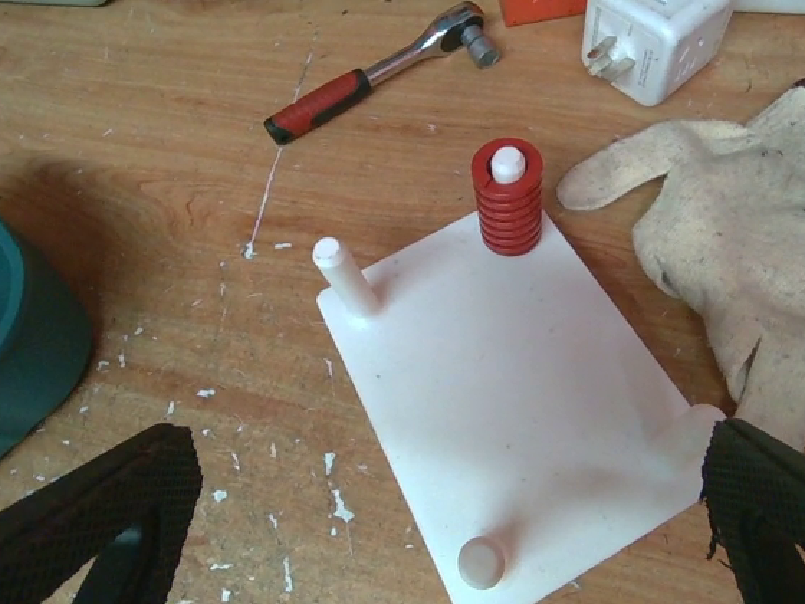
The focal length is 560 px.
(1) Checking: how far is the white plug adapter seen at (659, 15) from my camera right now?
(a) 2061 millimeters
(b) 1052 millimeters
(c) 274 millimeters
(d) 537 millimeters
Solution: c
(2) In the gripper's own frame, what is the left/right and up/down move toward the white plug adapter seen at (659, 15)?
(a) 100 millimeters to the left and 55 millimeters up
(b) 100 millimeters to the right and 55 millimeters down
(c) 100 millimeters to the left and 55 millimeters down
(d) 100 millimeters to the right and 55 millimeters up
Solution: d
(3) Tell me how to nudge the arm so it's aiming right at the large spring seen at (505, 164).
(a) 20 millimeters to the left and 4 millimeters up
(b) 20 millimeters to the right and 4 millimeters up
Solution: b
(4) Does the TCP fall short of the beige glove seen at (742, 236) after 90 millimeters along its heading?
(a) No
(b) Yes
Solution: b
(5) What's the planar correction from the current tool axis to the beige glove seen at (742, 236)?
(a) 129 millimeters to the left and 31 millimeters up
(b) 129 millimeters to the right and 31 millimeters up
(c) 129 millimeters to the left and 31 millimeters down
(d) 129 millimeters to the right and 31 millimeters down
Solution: d
